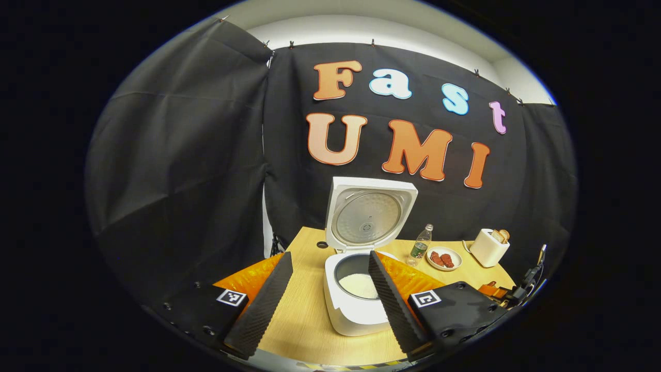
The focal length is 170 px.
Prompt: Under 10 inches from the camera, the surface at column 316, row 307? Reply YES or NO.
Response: NO

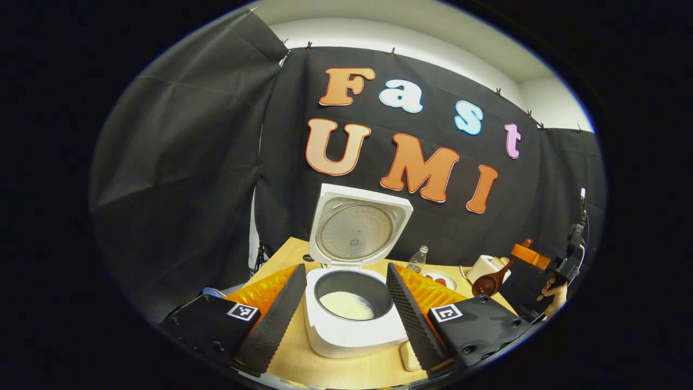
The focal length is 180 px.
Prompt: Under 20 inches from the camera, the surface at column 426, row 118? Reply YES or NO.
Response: NO

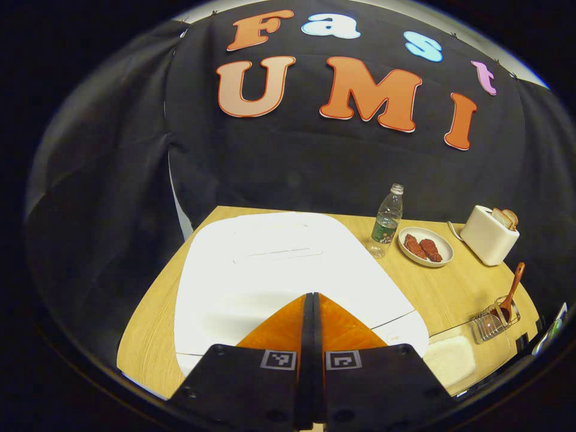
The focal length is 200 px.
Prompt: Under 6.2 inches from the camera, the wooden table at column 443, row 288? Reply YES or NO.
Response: NO

